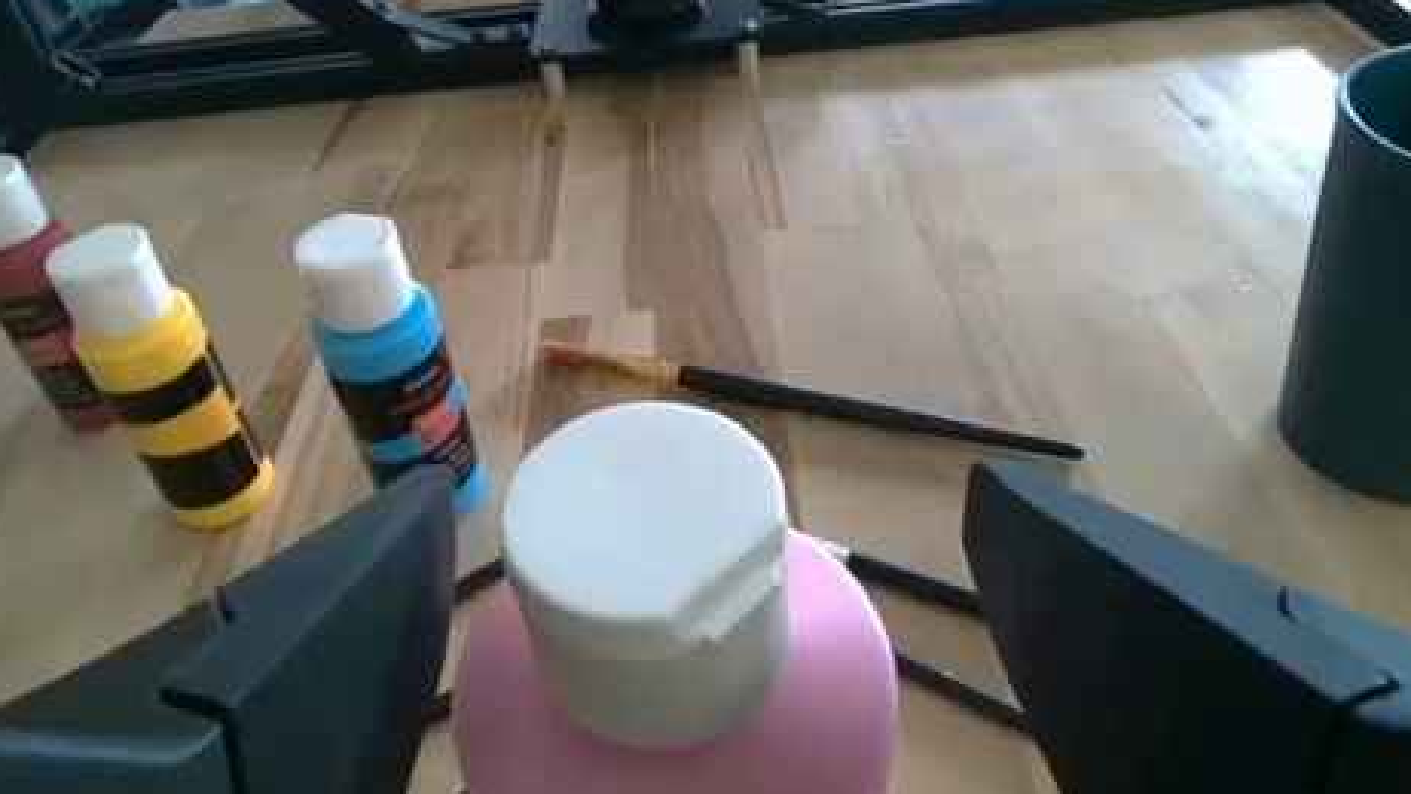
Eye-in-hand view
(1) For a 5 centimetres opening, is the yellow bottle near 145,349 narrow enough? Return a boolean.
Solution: true
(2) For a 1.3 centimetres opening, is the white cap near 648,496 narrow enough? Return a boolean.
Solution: false
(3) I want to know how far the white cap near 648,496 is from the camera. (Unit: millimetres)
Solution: around 92 millimetres
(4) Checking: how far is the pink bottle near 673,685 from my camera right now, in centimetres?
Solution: around 8.9 centimetres
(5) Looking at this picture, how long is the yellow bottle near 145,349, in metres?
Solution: around 0.100 metres
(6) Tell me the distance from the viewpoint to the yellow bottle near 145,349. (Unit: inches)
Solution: around 10.8 inches
